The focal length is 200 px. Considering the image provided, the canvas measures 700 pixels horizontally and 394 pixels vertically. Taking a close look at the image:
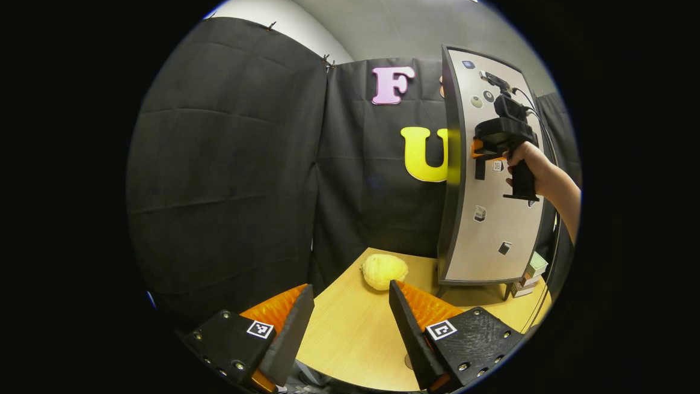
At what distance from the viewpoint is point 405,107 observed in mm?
945

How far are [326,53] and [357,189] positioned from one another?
1.379 metres

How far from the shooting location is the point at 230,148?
0.699 meters

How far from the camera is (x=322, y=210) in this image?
48.98 inches

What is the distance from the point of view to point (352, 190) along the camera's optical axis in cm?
113.4

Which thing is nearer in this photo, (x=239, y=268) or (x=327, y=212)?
(x=239, y=268)

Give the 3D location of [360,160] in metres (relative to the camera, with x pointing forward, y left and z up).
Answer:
(1.099, -0.061, 0.239)

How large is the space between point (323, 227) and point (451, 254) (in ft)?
3.007

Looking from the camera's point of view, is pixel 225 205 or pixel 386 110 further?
pixel 386 110

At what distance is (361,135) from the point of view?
107.4 centimetres

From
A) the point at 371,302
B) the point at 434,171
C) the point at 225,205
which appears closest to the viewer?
the point at 371,302

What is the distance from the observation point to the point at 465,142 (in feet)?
1.429

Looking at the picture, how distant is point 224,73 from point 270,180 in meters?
0.679

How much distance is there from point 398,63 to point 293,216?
1301 mm

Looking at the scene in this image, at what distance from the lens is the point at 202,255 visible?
62.1 cm

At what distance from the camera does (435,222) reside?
914mm

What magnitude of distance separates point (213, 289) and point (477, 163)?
1.208 m

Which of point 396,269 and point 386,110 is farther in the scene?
point 386,110

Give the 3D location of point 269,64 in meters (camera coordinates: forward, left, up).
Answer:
(0.709, 0.434, 0.793)

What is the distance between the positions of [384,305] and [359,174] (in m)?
0.803

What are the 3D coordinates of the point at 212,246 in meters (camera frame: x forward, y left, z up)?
(0.672, 0.619, -0.260)

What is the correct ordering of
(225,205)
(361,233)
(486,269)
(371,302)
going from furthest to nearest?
(361,233), (225,205), (371,302), (486,269)

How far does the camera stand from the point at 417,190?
94.3 cm
